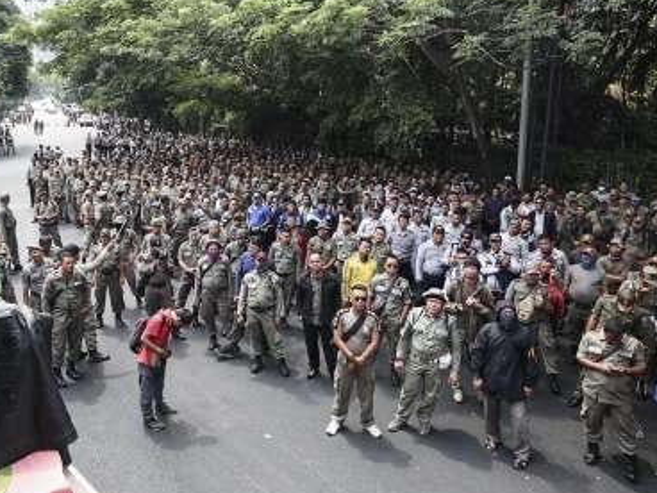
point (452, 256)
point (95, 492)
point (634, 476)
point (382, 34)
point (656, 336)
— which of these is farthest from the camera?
point (382, 34)

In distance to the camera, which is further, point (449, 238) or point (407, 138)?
point (407, 138)

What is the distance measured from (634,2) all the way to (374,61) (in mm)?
5509

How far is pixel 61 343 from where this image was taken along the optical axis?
843 cm

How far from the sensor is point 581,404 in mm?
8222

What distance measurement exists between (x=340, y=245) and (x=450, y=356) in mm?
3894

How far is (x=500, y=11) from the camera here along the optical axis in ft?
44.1

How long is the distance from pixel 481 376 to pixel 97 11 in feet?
58.6

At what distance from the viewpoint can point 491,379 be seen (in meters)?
7.00

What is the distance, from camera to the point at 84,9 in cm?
1999

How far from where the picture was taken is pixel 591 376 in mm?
6911

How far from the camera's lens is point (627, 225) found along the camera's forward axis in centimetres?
1172

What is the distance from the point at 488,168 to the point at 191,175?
7865 millimetres

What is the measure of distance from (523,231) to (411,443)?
4.62 meters

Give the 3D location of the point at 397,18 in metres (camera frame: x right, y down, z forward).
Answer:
(1.32, -4.41, 13.26)

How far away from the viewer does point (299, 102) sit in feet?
72.2

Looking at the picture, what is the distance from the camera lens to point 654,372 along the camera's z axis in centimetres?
859

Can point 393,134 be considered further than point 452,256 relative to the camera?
Yes

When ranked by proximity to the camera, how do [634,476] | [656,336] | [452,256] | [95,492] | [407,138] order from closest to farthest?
[95,492]
[634,476]
[656,336]
[452,256]
[407,138]

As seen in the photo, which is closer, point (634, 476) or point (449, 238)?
point (634, 476)

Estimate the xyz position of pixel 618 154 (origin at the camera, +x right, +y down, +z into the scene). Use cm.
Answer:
(702, -226, 1726)

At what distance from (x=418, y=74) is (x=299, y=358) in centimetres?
967

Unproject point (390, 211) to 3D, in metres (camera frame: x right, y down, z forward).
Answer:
(1.08, -0.63, 12.39)
